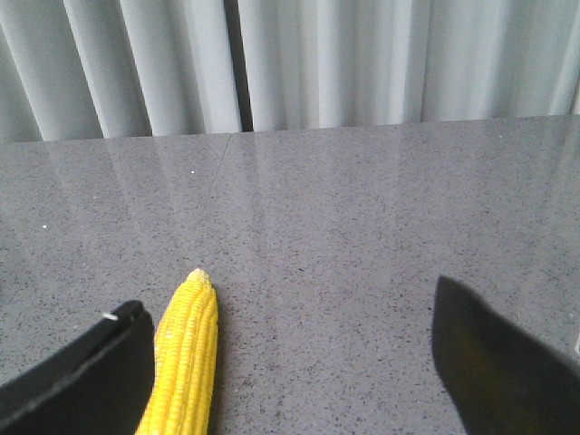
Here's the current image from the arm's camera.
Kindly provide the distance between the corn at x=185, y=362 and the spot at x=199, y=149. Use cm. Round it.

46 cm

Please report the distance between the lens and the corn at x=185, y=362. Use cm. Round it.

31 cm

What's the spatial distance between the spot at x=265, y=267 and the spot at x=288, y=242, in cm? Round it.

5 cm

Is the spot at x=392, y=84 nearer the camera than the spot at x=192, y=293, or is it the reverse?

the spot at x=192, y=293

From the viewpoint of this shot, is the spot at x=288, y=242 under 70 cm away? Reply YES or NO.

YES

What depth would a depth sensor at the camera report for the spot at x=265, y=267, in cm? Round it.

46 cm

